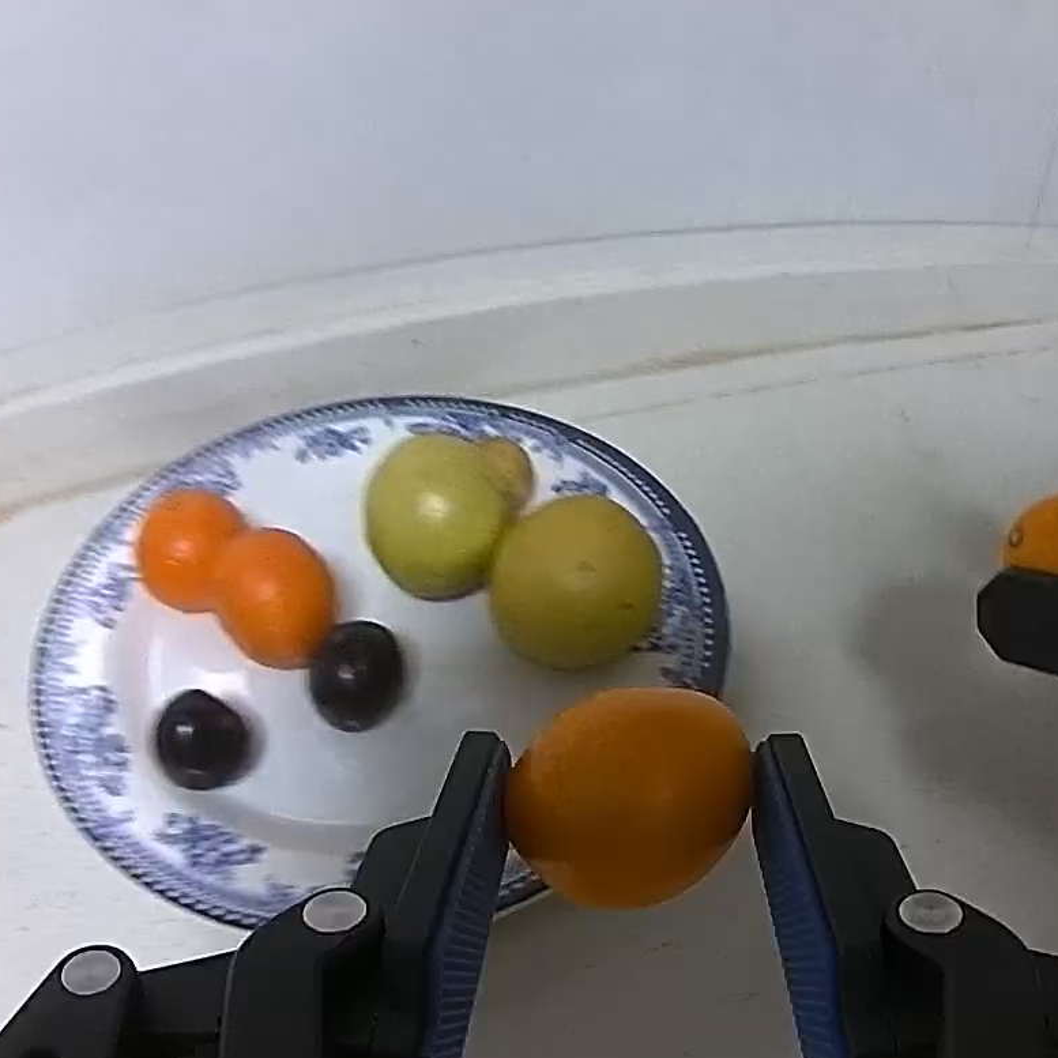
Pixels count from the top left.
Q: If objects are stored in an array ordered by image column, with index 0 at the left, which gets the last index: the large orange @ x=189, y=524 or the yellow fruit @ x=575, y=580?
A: the yellow fruit
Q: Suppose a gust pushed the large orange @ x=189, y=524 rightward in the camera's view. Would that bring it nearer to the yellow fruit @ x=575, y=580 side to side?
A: yes
